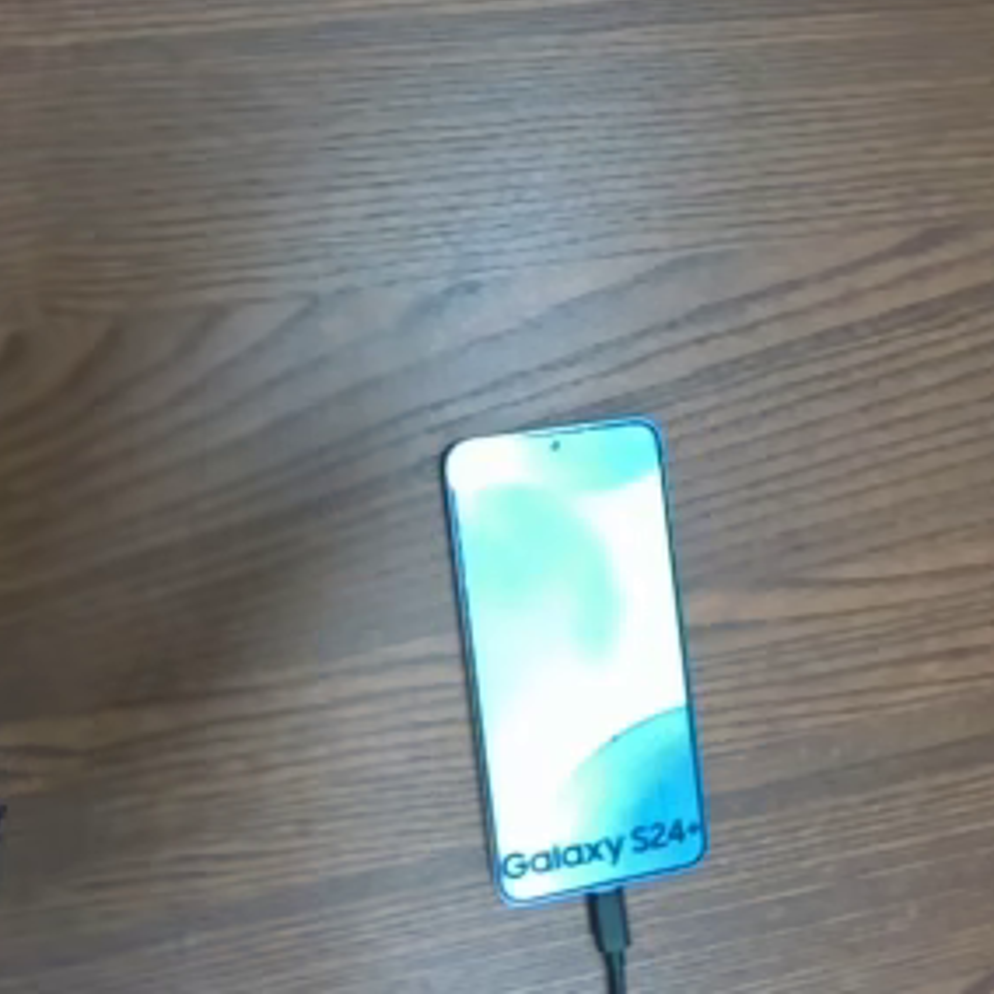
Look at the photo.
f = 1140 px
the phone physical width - 74mm.
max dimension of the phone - 157mm.
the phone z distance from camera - 390mm.
